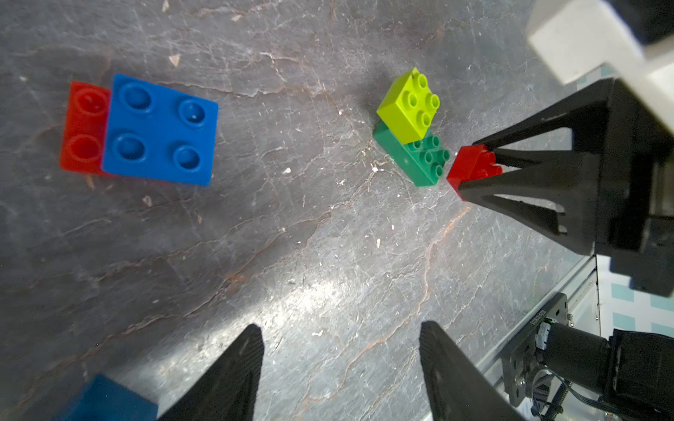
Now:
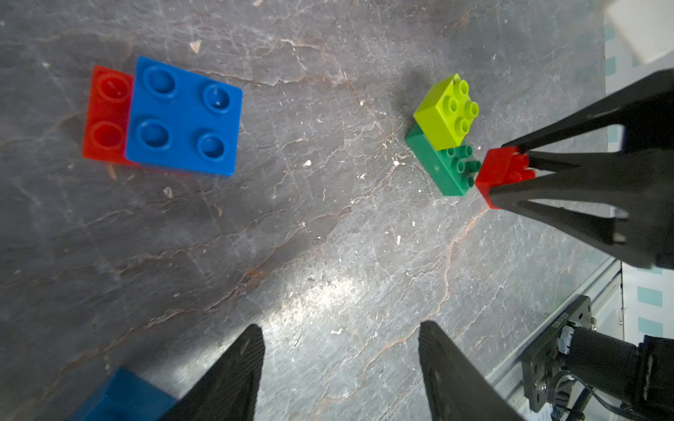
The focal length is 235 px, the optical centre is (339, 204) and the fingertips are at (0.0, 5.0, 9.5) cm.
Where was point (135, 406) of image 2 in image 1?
[114, 411]
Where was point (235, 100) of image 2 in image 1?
[210, 114]
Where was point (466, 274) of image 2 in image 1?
[445, 274]
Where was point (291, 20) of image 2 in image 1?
[270, 34]
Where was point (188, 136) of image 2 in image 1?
[164, 148]
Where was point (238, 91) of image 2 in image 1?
[214, 104]
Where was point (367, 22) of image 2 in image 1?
[345, 36]
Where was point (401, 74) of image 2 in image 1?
[378, 84]
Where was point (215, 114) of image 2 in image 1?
[190, 127]
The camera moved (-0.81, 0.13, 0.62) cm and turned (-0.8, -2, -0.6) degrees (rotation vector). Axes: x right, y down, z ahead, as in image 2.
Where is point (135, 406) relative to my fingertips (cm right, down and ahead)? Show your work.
Match in image 1: (114, 411)
Lens distortion: small
With the camera's turn undone = (114, 411) rotated by (0.8, 2, 0.6) degrees = (130, 397)
Shift in y = 397 - 406 = -9 px, too small to triangulate
Depth ≈ 9.3 cm
Right of the camera ≈ -8.1 cm
Down from the camera ≈ 7.5 cm
From the fingertips = (right, down, depth) - fingertips = (-8.1, 7.5, 9.3) - (0.0, 5.0, 9.5) = (-8.1, 2.5, -0.2) cm
Between the fingers? no
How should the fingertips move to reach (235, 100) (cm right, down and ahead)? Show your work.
Match in image 1: (210, 114)
Lens distortion: small
With the camera's turn undone = (210, 114) rotated by (0.8, 2, 0.6) degrees = (221, 111)
Shift in x = 221 - 235 = -14 px
Pixels from centre = 221 - 339 = -118 px
Depth = (focal length × move right - pixels from centre × move ahead) / shift = (235 × (-0.81) - (-118) × 0.62) / (-14) = (-190.35 - (-73.16)) / (-14) = -117.19 / (-14) = 8.4 cm
Right of the camera ≈ -3.7 cm
Down from the camera ≈ -3.5 cm
From the fingertips = (right, down, depth) - fingertips = (-3.7, -3.5, 8.4) - (0.0, 5.0, 9.5) = (-3.7, -8.5, -1.1) cm
Between the fingers? no
